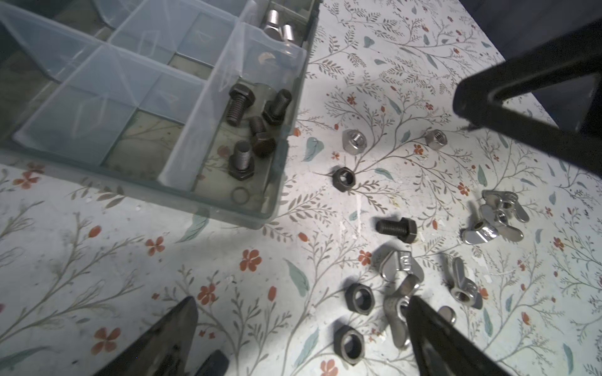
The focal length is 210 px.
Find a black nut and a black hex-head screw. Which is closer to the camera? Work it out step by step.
Black nut: pixel (364, 307), depth ≈ 17.3 cm
Black hex-head screw: pixel (241, 94), depth ≈ 19.8 cm
Comparison: 17.3 < 19.8
Answer: black nut
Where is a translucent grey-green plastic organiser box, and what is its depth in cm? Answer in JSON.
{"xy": [113, 81], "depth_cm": 14.8}
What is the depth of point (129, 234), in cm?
15.0
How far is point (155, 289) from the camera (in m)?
0.14
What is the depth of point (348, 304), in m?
0.17
